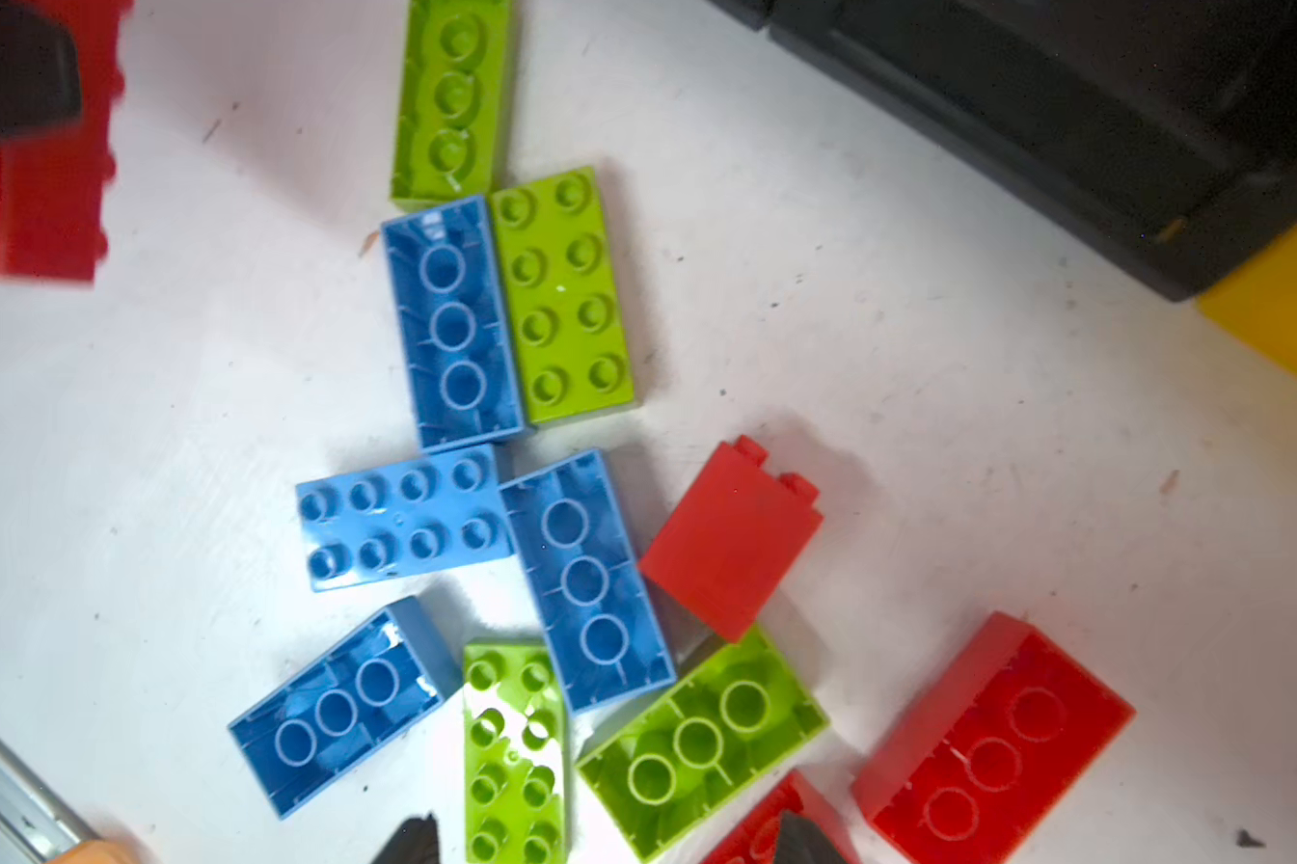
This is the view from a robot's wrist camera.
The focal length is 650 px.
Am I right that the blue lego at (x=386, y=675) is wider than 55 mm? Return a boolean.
false
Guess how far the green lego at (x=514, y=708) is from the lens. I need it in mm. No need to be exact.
The distance between the camera and the green lego at (x=514, y=708) comes out to 197 mm.
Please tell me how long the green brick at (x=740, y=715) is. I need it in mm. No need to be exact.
The span of the green brick at (x=740, y=715) along its longest direction is 62 mm.
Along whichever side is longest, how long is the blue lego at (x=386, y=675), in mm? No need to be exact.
Along its longest axis, the blue lego at (x=386, y=675) measures 68 mm.
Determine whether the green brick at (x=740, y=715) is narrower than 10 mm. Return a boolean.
false
